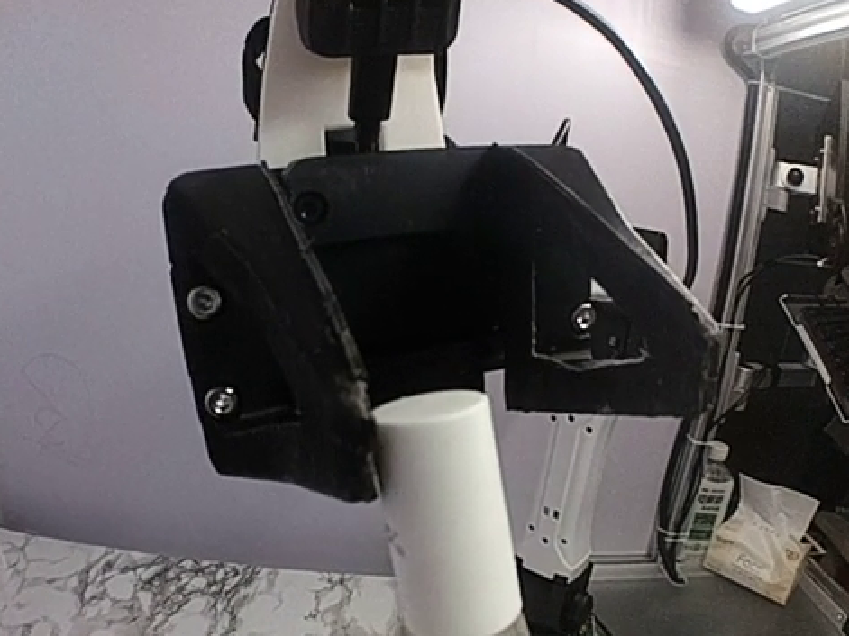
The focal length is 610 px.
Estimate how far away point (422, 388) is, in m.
0.151
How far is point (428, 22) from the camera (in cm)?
12.6
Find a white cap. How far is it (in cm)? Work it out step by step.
Location: (442, 496)
Opposite edges: (389, 527), (506, 508)
Size in pixels = sqrt((506 - 389)^2 + (527 - 508)^2) = 119 px
Physical size ≈ 1.5 cm
Distance = focal length * physical size / size in pixels = 610 * 1.5 / 119 = 7.7 cm
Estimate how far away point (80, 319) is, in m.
0.661
